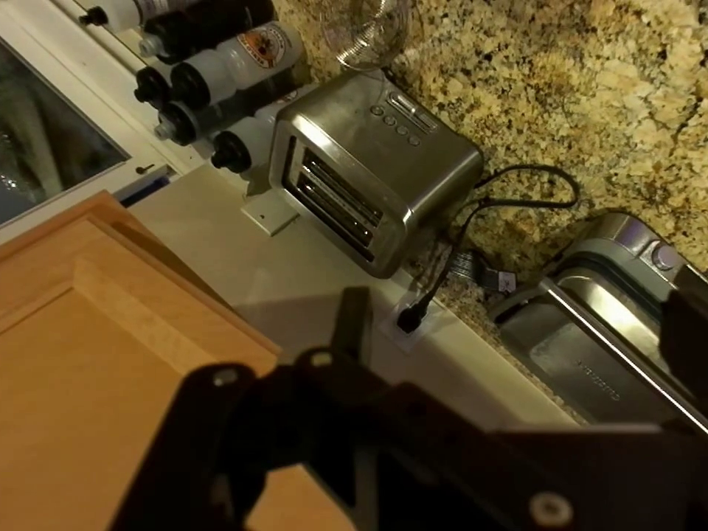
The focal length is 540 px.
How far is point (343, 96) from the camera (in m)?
0.78
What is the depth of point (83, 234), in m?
0.46
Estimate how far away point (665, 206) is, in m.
0.71
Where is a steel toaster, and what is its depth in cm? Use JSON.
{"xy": [376, 168], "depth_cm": 73.5}
